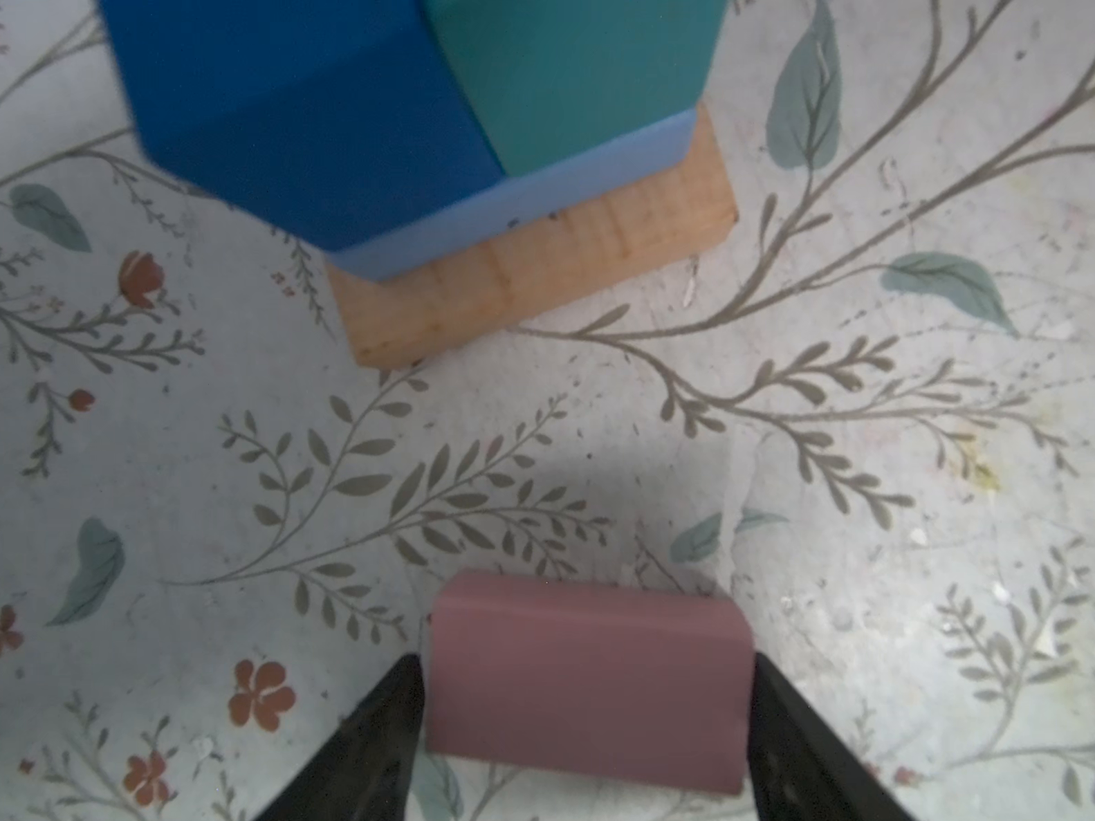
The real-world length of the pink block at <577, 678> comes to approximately 5.9 centimetres.
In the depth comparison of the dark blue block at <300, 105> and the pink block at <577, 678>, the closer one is the dark blue block.
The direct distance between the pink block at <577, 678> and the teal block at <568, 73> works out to 8.8 centimetres.
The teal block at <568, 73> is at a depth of 5.1 centimetres.
